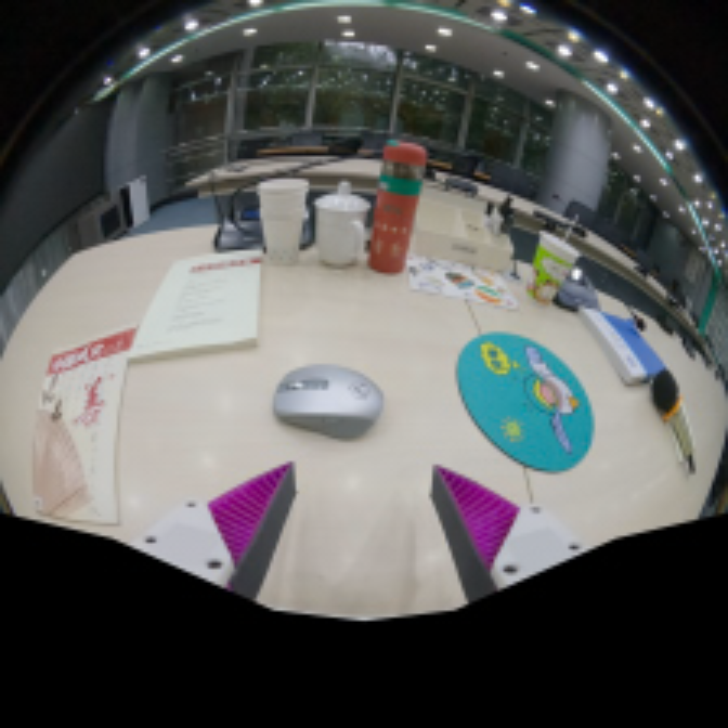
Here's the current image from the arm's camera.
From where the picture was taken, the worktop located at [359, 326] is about 0.360 metres away.
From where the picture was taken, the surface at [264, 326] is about 0.339 metres away.
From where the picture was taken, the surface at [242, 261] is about 0.431 metres away.
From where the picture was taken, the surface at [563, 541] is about 0.065 metres away.
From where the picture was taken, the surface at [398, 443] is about 0.251 metres away.
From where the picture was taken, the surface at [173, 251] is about 0.478 metres away.
